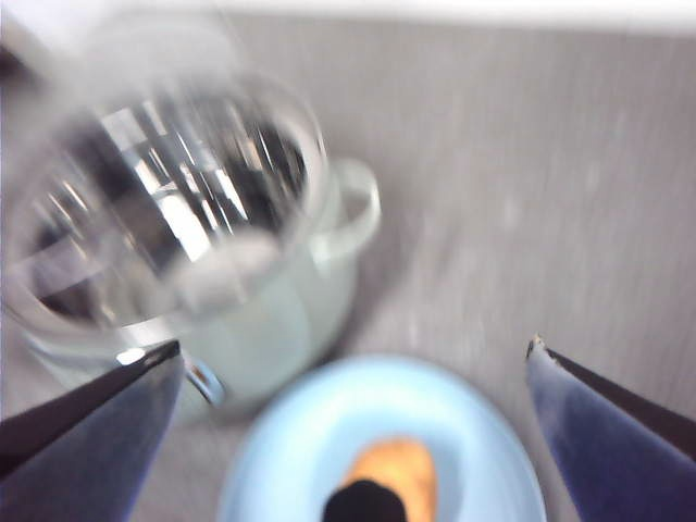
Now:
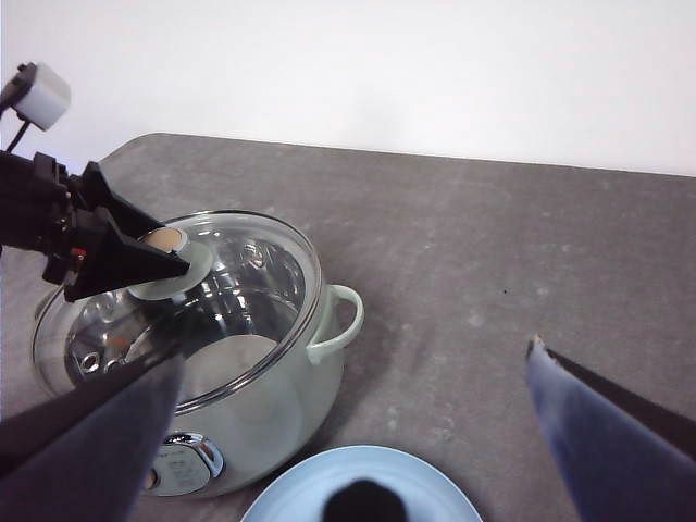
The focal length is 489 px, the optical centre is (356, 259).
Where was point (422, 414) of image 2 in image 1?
[448, 324]
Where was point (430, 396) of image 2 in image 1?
[457, 303]
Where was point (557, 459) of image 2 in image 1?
on the gripper
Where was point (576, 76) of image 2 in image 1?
out of view
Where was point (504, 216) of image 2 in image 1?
[545, 93]
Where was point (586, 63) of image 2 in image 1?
out of view
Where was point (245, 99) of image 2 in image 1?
out of view
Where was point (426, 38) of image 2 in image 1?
out of view
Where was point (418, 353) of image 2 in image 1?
[442, 256]
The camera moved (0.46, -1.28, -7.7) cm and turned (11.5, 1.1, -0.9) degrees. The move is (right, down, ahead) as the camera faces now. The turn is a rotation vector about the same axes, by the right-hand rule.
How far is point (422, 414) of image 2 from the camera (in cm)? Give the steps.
In image 1: (448, 324)
Lens distortion: small
With the camera's turn undone = (448, 324) rotated by (-11.5, -1.1, 0.9) degrees = (441, 429)
Disparity in x = 441 - 422 = 19 px
Pixels from centre = 441 - 356 = 85 px
Depth = (focal length · move right - pixels from centre · move ahead) / disparity = (489 · 0.46 - 85 · (-7.7)) / 19 = (224.94 - (-654.5)) / 19 = 879.44 / 19 = 46.3 cm
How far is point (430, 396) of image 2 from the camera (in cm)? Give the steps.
In image 1: (457, 303)
Lens distortion: small
With the camera's turn undone = (457, 303) rotated by (-11.5, -1.1, 0.9) degrees = (450, 406)
Disparity in x = 450 - 430 = 20 px
Pixels from centre = 450 - 356 = 94 px
Depth = (focal length · move right - pixels from centre · move ahead) / disparity = (489 · 0.46 - 94 · (-7.7)) / 20 = (224.94 - (-723.8)) / 20 = 948.74 / 20 = 47.4 cm
